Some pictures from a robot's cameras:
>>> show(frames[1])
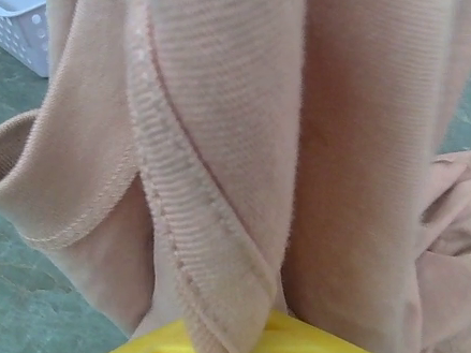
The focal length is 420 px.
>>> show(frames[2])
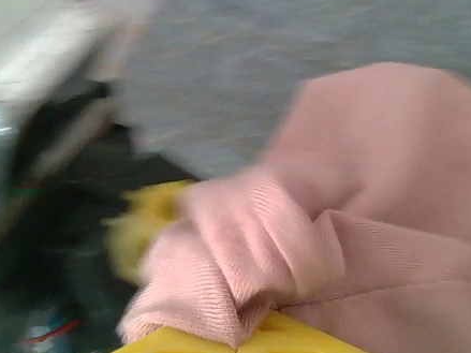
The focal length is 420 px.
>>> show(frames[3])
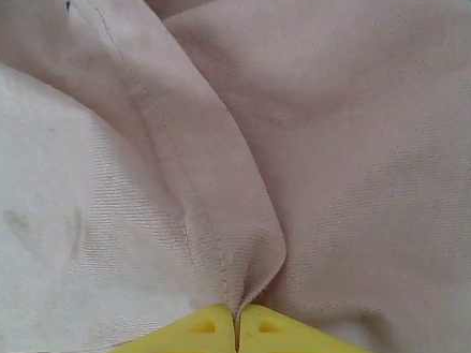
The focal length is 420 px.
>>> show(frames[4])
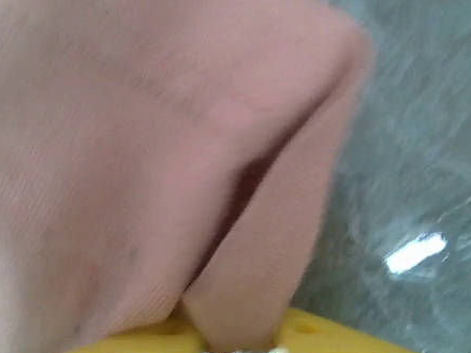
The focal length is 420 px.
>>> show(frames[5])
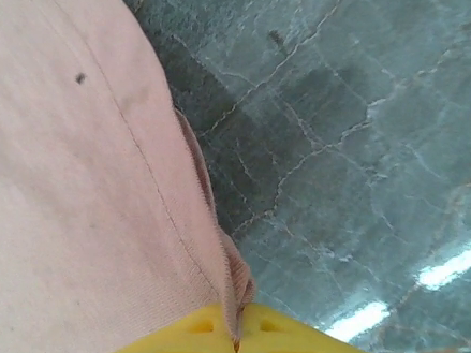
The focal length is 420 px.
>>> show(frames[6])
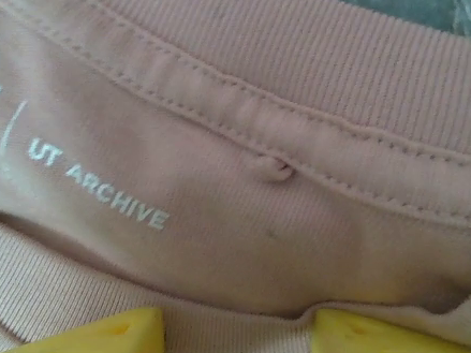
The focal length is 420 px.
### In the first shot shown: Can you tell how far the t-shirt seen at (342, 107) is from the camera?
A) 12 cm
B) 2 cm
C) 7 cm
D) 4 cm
C)

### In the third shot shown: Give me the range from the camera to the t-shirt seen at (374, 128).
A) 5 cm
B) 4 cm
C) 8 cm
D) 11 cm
D)

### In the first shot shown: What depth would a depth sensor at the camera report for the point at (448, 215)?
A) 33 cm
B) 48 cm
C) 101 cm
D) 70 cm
A)

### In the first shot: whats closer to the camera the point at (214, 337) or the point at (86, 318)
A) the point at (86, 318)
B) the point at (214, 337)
B)

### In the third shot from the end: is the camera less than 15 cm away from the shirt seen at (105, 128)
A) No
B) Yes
B)

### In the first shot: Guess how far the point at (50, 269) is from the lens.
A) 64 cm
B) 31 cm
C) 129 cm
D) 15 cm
B)

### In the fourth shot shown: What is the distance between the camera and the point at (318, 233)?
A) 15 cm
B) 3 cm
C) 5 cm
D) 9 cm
D)

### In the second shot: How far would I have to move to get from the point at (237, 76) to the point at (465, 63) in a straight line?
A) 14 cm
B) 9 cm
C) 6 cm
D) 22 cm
D)

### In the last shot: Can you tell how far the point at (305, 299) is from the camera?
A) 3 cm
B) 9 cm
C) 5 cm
B)

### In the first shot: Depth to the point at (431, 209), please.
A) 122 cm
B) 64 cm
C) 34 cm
C)

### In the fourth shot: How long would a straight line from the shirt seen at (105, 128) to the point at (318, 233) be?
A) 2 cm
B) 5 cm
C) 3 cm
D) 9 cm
B)

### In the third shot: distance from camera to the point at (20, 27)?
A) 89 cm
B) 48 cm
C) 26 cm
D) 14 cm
D)

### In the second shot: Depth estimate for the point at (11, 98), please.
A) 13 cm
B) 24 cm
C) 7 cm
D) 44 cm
C)

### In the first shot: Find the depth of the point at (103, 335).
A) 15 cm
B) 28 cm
B)

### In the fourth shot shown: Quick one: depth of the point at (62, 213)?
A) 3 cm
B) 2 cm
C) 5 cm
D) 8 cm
D)

